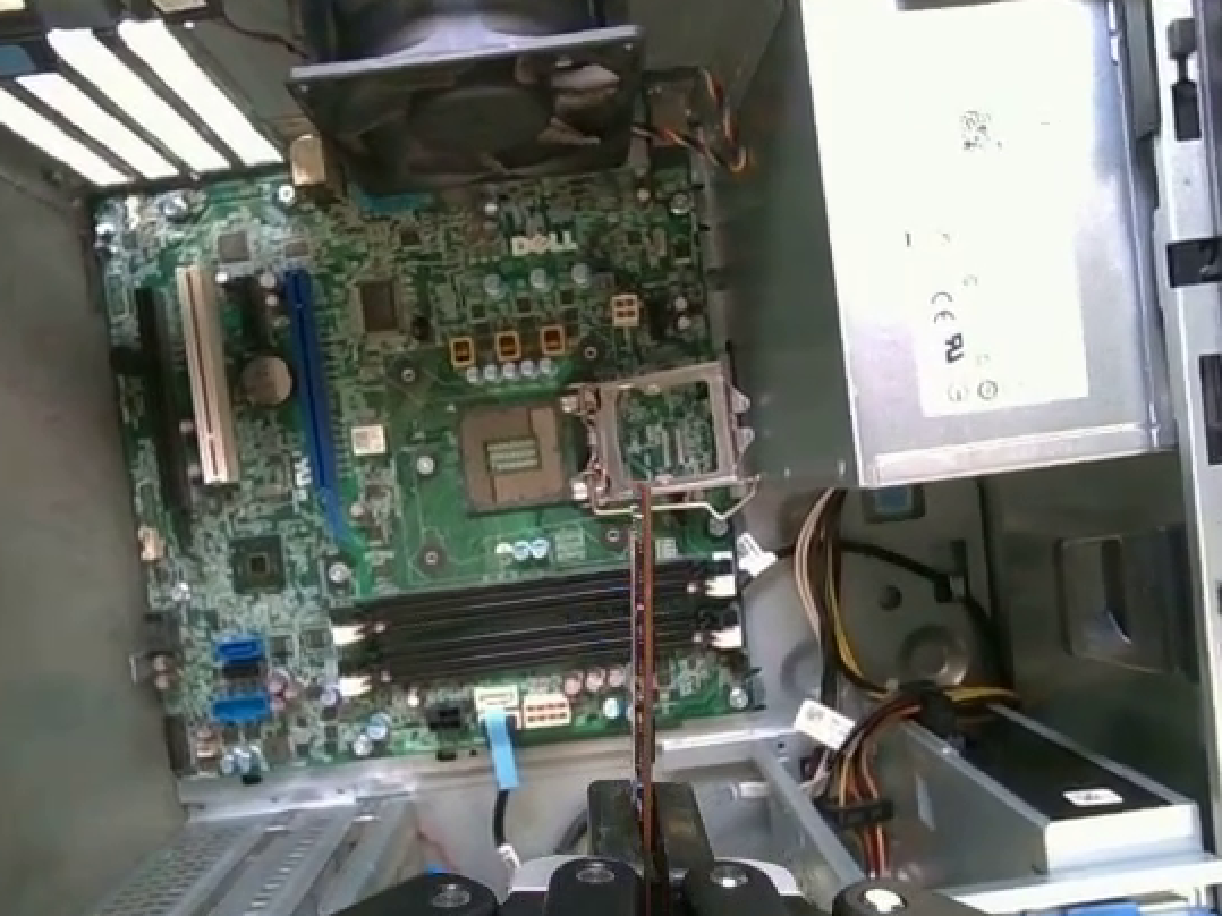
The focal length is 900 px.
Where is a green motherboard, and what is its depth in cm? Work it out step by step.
Location: (375, 468)
Opposite edges: (133, 489), (729, 434)
Apparent size = √((729 − 133)² + (489 − 434)²) = 599 px
Actual size ≈ 24.5 cm
Distance = focal length × actual size / apparent size = 900 × 24.5 / 599 = 36.8 cm
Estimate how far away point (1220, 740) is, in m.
0.221
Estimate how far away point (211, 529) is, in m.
0.371
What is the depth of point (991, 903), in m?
0.224
